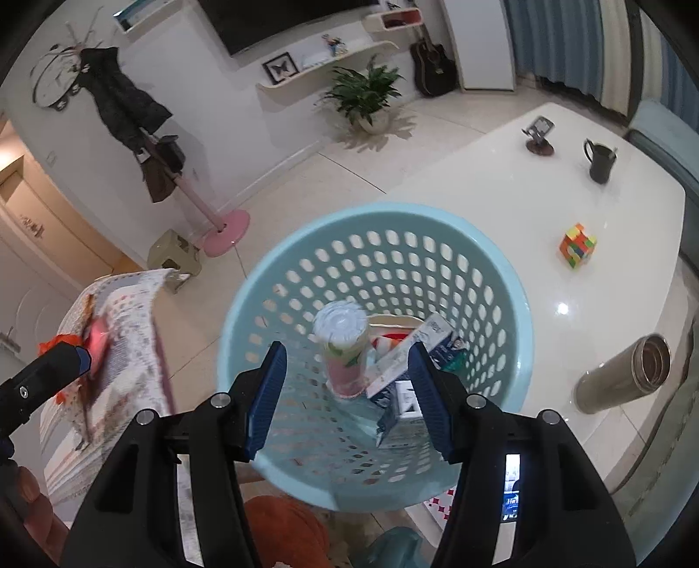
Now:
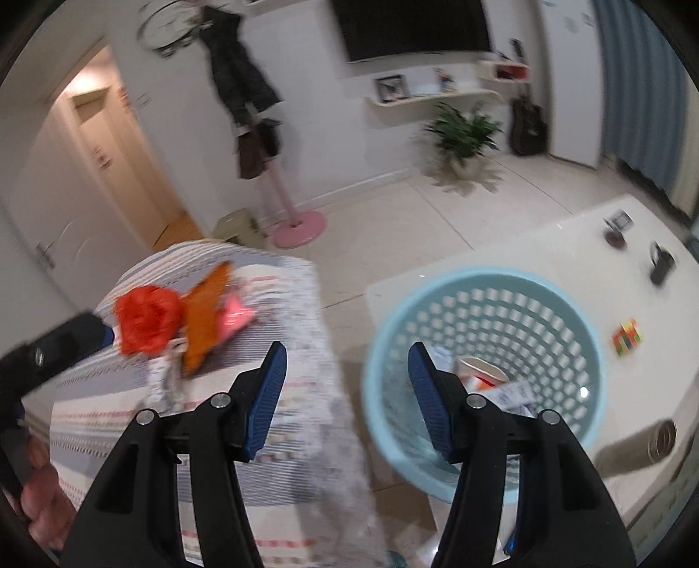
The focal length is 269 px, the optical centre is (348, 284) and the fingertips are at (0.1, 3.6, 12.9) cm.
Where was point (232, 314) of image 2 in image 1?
[95, 342]
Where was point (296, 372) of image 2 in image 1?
[130, 378]
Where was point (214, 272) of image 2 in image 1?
[86, 307]
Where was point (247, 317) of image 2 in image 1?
[105, 340]
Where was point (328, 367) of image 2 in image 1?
[152, 370]
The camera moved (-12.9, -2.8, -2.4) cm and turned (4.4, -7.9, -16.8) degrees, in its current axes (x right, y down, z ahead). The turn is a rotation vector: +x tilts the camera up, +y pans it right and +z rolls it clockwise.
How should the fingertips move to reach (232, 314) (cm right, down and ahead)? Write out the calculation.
Same point in image 1: (95, 342)
Lens distortion: too large to triangulate
Depth ≈ 22.3 cm
Right of the camera ≈ -10.3 cm
Down from the camera ≈ 2.7 cm
Offset = (right, down, depth) − fingertips = (-10.3, 2.7, 22.3) − (0.1, 3.6, 12.9) = (-10.4, -0.9, 9.4) cm
Would closing now pinch that exact spot? no
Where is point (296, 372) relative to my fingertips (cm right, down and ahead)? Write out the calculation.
Same point in image 1: (130, 378)
Lens distortion: too large to triangulate
Depth ≈ 20.0 cm
Right of the camera ≈ -4.1 cm
Down from the camera ≈ 6.9 cm
Offset = (right, down, depth) − fingertips = (-4.1, 6.9, 20.0) − (0.1, 3.6, 12.9) = (-4.2, 3.3, 7.1) cm
Would closing now pinch that exact spot? no
